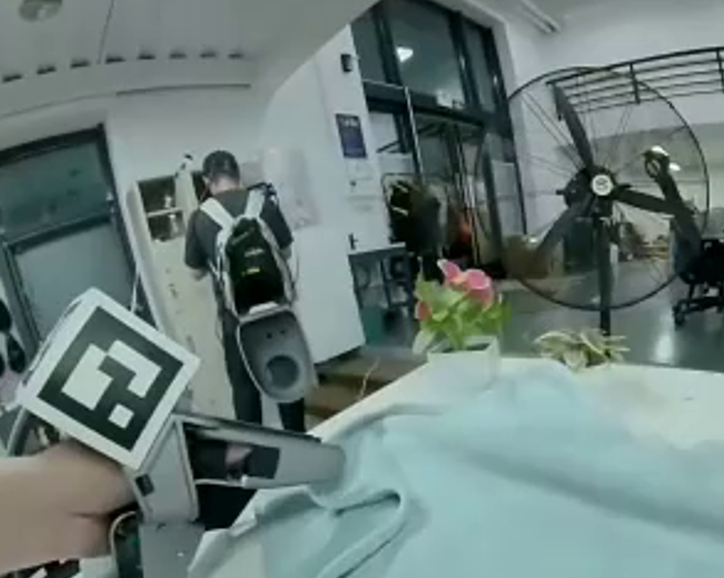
A string stretched from the spot at column 312, row 112 to the spot at column 216, row 347 would measure 2.3 meters.
The spot at column 114, row 216 lies at roughly 2.8 meters from the camera.
Measured in 3D, the distance from the spot at column 114, row 216 to the spot at column 366, row 374 is 2.3 meters.
The depth of the spot at column 312, row 112 is 3.6 meters.
The spot at column 366, row 374 appears at a camera distance of 2.5 meters.
The spot at column 216, row 347 sits 2.5 meters from the camera.
The direct distance between the spot at column 391, row 359 and the spot at column 562, row 542 works out to 2.5 meters.
Measured from the camera, the closer of the spot at column 391, row 359 and the spot at column 562, row 542 is the spot at column 562, row 542.
